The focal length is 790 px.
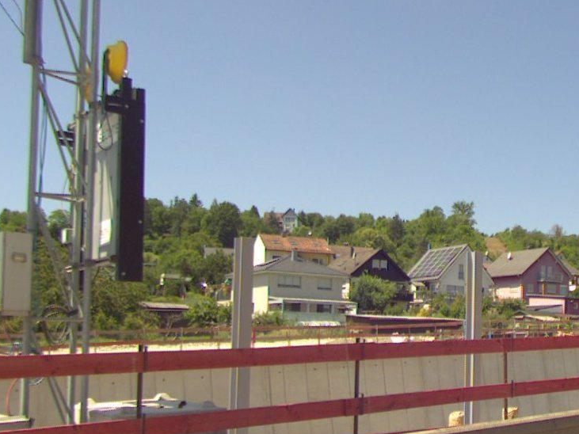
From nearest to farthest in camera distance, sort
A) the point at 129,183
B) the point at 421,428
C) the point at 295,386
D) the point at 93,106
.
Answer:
the point at 129,183
the point at 93,106
the point at 295,386
the point at 421,428

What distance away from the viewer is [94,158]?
762cm

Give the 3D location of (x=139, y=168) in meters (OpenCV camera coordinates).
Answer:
(-1.17, -0.36, 6.67)

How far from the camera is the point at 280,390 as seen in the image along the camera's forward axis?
36804 mm

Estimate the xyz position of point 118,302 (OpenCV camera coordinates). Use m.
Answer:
(-12.95, 6.56, 63.10)

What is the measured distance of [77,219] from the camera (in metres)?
7.22

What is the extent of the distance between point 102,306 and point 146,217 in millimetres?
57862

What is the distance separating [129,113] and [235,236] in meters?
5.48

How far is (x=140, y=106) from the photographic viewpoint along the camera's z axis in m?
6.75

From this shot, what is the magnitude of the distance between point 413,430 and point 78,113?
1415 inches

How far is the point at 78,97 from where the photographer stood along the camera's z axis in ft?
23.9

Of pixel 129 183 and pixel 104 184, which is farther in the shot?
pixel 104 184

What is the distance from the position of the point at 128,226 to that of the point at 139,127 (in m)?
0.79

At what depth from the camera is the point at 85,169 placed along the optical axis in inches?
307

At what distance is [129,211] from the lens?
6.62 meters

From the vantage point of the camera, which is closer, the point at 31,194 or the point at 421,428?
the point at 31,194

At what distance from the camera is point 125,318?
5740cm

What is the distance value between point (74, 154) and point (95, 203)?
693 millimetres

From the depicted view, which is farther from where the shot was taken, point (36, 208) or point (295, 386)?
point (295, 386)

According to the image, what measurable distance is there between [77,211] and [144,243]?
898 mm

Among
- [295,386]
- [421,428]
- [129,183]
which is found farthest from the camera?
[421,428]

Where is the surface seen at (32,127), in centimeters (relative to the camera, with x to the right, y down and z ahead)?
(-205, -67, 691)

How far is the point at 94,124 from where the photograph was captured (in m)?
7.66
